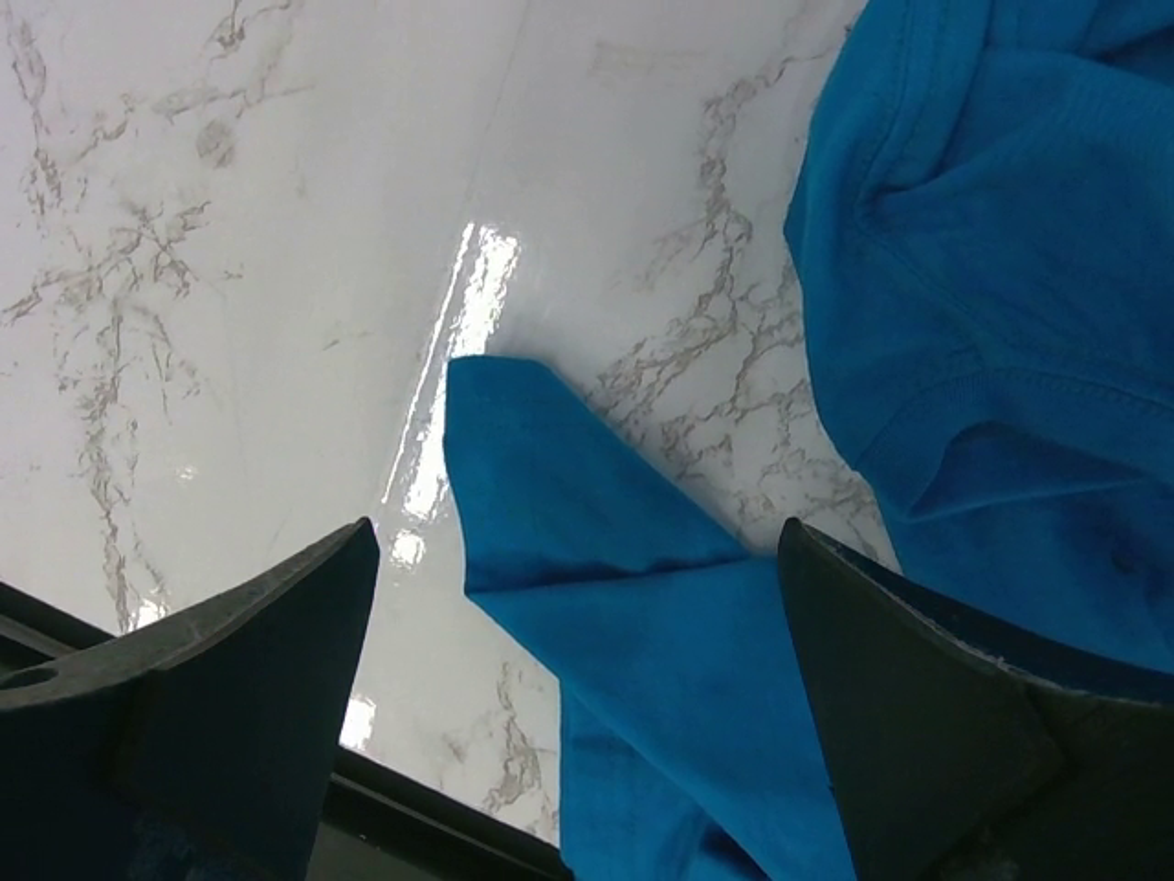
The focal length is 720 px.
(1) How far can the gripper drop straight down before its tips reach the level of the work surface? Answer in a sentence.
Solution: The fingertips are 5.8 centimeters off the work surface.
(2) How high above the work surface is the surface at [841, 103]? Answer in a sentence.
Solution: Measured up from the work surface, the surface at [841, 103] is at 3.8 centimeters.
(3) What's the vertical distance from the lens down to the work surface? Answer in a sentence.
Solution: The lens's height over the work surface is 19.9 centimeters.
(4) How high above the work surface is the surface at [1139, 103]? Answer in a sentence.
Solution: Measured up from the work surface, the surface at [1139, 103] is at 4.5 centimeters.
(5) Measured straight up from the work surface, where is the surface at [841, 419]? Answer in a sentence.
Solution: The surface at [841, 419] is 3.1 centimeters above the work surface.
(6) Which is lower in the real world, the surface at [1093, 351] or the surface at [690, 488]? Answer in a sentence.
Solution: Of the surface at [1093, 351] and the surface at [690, 488], the surface at [690, 488] is lower.
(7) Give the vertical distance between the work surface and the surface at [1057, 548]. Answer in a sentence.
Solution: Measured up from the work surface, the surface at [1057, 548] is at 2.5 centimeters.
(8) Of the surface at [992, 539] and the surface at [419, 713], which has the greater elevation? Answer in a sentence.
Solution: The one that's higher is the surface at [992, 539].
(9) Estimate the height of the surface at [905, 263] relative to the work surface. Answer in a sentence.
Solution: Relative to the work surface, the height of the surface at [905, 263] is 2.8 centimeters.
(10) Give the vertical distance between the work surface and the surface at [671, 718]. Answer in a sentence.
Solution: Relative to the work surface, the height of the surface at [671, 718] is 1.7 centimeters.
